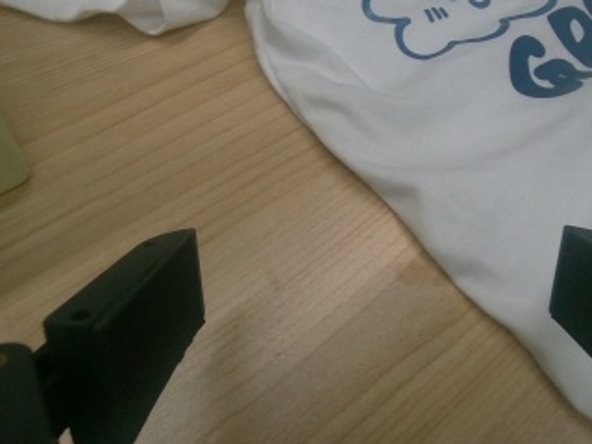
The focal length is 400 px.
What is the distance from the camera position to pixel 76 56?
0.179m

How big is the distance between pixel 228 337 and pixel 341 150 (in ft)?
0.252

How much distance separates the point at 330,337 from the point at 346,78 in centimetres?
10.8

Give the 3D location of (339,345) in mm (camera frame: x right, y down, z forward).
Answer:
(13, 37, 120)

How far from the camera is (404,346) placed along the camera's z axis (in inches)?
4.70

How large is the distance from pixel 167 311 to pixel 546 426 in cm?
10.9

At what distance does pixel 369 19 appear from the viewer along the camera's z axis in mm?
187

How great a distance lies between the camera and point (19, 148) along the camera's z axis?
0.145m

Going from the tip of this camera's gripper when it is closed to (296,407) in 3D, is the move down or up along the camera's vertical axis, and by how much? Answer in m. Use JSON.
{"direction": "down", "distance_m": 0.045}

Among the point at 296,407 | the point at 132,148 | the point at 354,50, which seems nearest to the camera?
the point at 296,407

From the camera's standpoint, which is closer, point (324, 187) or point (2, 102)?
point (324, 187)

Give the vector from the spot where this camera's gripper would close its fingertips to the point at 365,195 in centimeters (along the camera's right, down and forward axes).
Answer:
(0.5, -1.7, 3.2)

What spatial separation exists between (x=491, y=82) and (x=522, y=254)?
0.081m

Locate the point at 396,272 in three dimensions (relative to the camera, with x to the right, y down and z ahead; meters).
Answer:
(0.034, 0.017, 0.130)

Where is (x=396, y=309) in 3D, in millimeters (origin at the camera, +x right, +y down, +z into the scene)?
(32, 28, 124)

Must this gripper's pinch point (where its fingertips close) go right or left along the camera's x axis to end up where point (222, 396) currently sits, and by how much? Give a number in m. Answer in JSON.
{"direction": "left", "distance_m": 0.041}

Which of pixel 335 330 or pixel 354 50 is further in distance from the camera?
pixel 354 50

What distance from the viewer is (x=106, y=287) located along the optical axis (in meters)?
0.068

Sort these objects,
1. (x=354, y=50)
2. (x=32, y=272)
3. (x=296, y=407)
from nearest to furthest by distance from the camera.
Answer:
(x=296, y=407), (x=32, y=272), (x=354, y=50)

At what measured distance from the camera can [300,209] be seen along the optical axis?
14.2 centimetres

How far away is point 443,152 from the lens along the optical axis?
149mm

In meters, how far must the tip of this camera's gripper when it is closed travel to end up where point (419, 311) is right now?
0.030

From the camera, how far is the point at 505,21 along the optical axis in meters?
0.182

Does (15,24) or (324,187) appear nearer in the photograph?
(324,187)

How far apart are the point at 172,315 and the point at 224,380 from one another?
0.047 meters

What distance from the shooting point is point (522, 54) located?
17.3 centimetres

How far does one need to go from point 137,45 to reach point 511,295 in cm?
18.0
